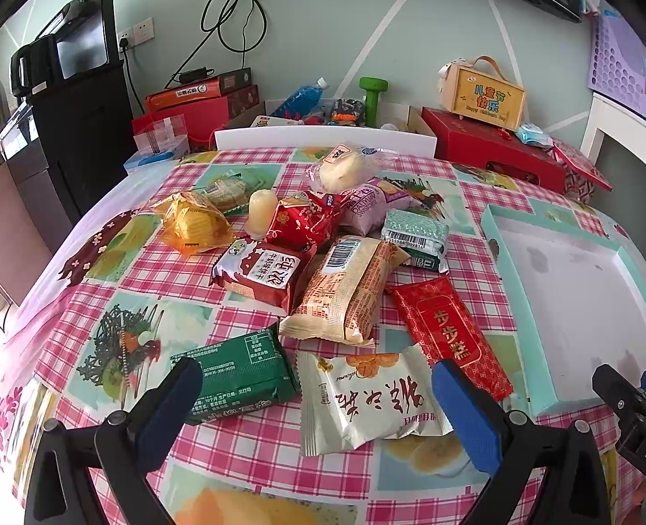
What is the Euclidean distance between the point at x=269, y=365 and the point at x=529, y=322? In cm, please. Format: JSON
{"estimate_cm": 19.5}
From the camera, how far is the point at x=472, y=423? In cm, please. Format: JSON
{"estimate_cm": 6.7}
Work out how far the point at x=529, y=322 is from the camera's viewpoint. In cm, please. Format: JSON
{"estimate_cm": 16.5}
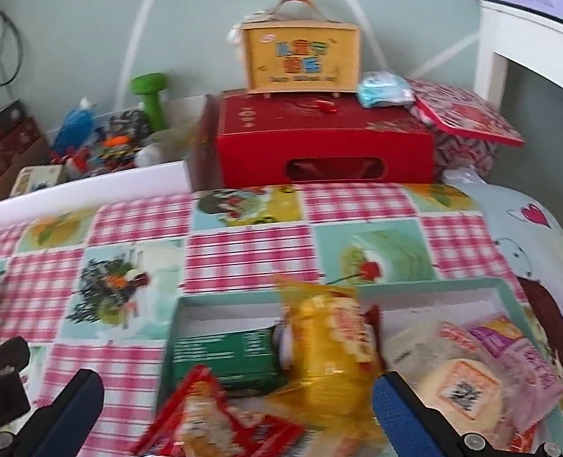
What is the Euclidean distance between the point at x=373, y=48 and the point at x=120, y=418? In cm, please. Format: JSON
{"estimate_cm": 74.1}
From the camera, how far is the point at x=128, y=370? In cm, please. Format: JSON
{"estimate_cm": 22.1}
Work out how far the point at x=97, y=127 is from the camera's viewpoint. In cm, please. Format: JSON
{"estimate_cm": 59.6}
